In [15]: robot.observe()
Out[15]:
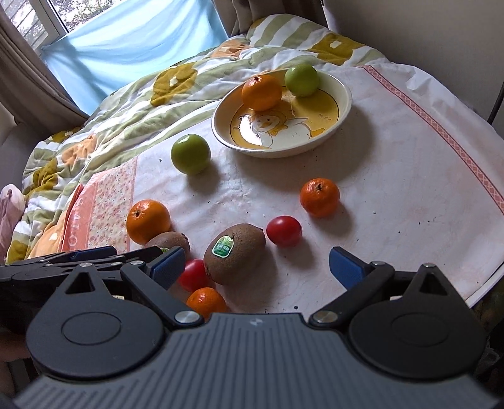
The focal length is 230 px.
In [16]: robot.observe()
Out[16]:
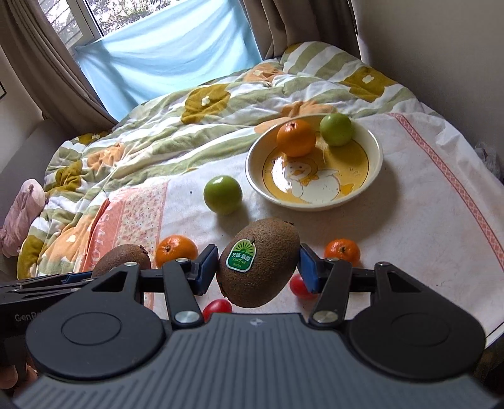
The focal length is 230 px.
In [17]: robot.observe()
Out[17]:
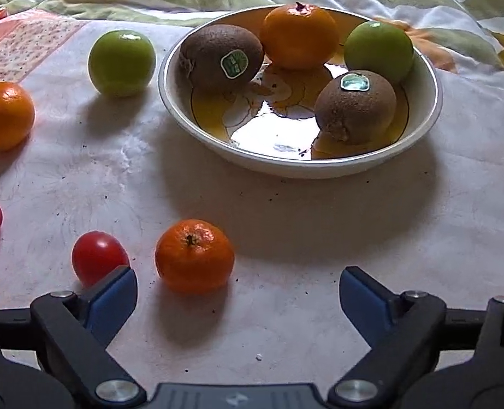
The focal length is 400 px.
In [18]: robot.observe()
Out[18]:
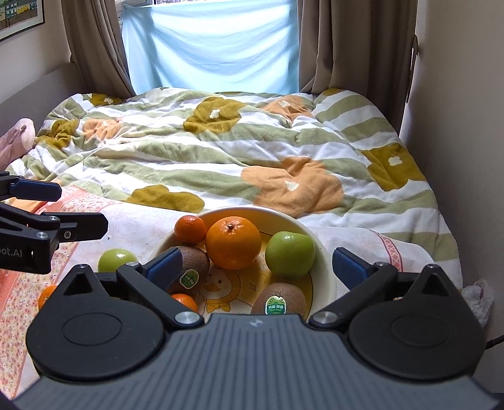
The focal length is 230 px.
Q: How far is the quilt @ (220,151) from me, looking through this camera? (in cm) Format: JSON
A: {"value_cm": 77.0}
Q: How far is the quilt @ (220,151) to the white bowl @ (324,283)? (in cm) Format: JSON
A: {"value_cm": 62.3}
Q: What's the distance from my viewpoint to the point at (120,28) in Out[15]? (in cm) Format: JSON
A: {"value_cm": 103.1}
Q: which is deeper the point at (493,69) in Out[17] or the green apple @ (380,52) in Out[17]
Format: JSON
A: {"value": "point at (493,69) in Out[17]"}
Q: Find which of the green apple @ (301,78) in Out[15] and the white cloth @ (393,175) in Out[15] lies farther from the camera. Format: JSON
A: {"value": "green apple"}
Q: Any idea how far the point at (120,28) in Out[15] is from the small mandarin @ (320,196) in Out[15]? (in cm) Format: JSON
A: {"value_cm": 161.7}
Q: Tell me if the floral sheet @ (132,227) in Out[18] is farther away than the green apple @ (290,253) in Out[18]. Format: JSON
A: {"value": true}
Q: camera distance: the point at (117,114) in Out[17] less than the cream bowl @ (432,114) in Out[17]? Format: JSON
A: {"value": false}
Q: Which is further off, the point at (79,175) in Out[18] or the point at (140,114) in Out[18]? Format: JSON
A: {"value": "point at (140,114) in Out[18]"}
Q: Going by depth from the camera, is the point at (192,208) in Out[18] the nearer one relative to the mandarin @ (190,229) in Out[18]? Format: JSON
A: {"value": false}
